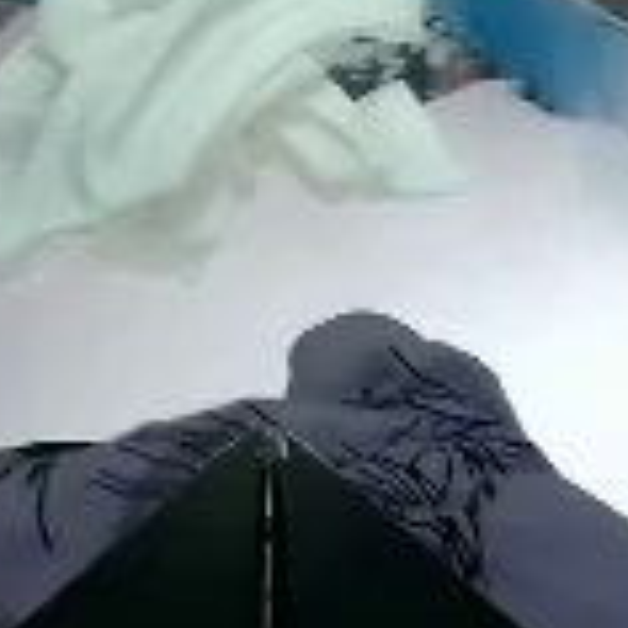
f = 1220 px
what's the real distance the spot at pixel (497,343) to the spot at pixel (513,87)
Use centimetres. about 15.2 cm
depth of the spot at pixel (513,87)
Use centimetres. about 66.1 cm
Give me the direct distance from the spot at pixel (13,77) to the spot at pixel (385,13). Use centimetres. about 21.9 cm
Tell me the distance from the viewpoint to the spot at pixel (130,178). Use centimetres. about 65.6 cm
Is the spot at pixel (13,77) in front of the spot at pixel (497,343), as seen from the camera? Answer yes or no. no
